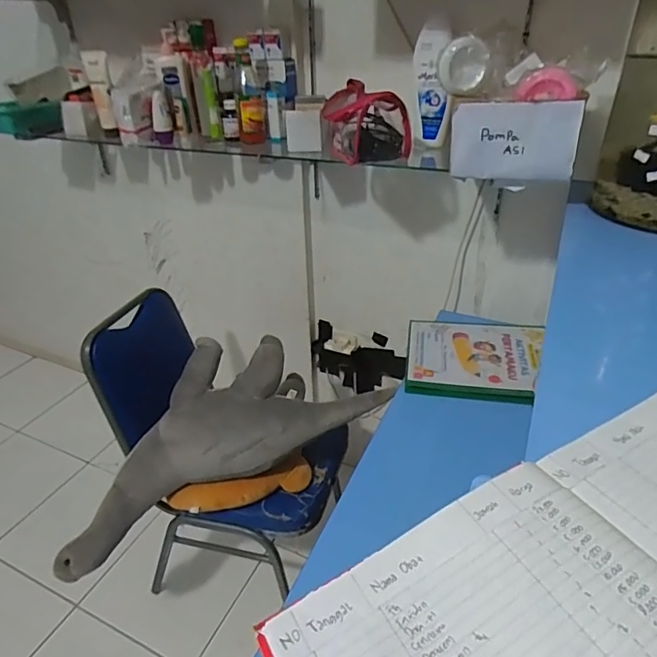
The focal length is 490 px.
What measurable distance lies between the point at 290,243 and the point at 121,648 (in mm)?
1243

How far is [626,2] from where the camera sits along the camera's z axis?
862mm

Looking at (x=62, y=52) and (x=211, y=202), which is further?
(x=62, y=52)

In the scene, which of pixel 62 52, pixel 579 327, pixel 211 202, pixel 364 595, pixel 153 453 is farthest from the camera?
pixel 62 52

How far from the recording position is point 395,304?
1.400 m

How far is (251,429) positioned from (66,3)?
1498 millimetres

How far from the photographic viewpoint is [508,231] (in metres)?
1.146

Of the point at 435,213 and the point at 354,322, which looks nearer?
the point at 435,213

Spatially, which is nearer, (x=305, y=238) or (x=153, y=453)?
(x=153, y=453)

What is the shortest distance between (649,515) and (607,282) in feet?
1.931

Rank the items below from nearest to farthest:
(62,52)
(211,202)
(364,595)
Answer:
1. (364,595)
2. (211,202)
3. (62,52)

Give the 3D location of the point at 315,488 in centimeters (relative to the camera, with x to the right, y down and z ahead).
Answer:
(-3.0, 36.6, 111.7)

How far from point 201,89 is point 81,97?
419 mm

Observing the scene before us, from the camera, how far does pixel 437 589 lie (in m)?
0.270

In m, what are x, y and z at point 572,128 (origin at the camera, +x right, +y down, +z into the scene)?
(0.371, -0.305, 0.741)

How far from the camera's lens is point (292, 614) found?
0.876 ft

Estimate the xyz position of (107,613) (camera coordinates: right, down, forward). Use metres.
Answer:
(-0.632, 0.814, 1.391)

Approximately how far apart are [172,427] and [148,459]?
0.081 meters

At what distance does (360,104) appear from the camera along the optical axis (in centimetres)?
87.2

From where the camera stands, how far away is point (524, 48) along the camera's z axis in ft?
3.150

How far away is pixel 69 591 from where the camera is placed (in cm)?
138.2

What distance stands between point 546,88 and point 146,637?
5.435 ft

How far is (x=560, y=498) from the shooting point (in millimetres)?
308
